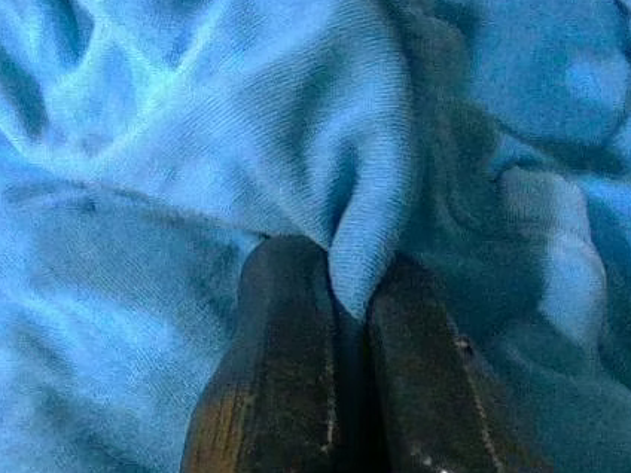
[request] Depth estimate for the spot at (x=201, y=24), please. Answer in inches.
[reply] Approximately 3.9in.
[request] Along the viewing direction, how far away is the blue shirt at (x=264, y=140) in inches?
[reply] Approximately 3.4in.
[request] what is distance of the spot at (x=185, y=124) to the camera
Answer in inches.
[reply] Approximately 3.7in.
[request] Estimate depth: the spot at (x=37, y=374). Answer in inches.
[reply] Approximately 3.9in.
[request] How far from the camera would you say the spot at (x=48, y=11) is in inches?
[reply] Approximately 4.7in.
[request] How far off is the spot at (x=473, y=137) from whoever took this picture in inches?
[reply] Approximately 4.5in.
